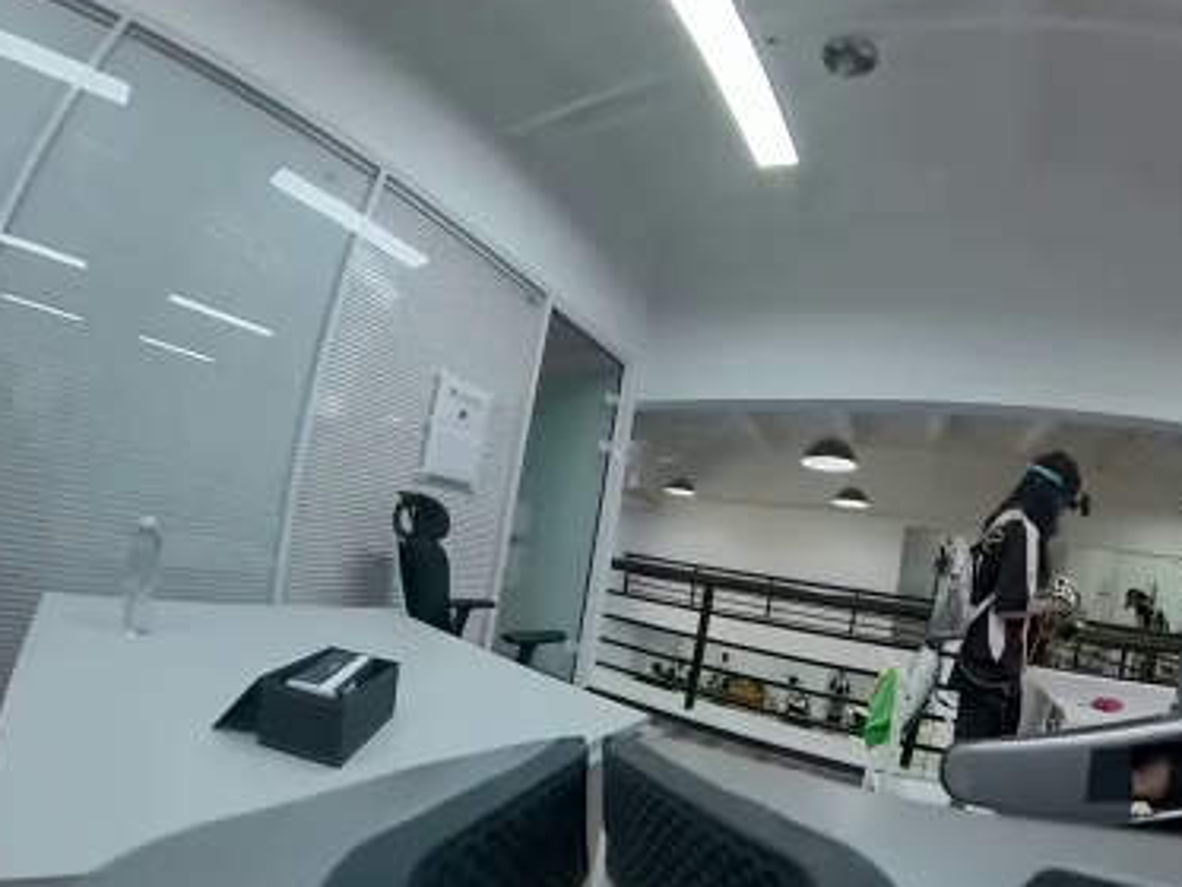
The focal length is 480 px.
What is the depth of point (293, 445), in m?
1.457
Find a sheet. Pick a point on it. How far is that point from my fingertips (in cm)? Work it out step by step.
Where the fingertips would meet: at (622, 726), depth ≈ 11.0 cm
Sheet: at (457, 410), depth ≈ 204.5 cm
Forward = object depth - fingertip depth = 204.5 - 11.0 = 193.5 cm
Right of the fingertips ≈ -58.9 cm
Down from the fingertips ≈ -48.2 cm
Distance = √(forward² + right² + down²) = √(193.5² + (-58.9)² + (-48.2)²) = 207.9 cm
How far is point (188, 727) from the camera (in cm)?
48.9
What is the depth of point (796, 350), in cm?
265.9
